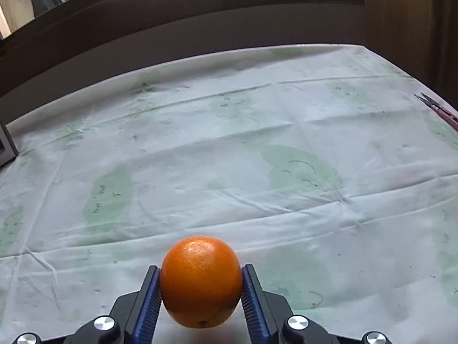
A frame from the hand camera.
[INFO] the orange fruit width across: 1.3 inches
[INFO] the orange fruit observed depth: 4.0 inches
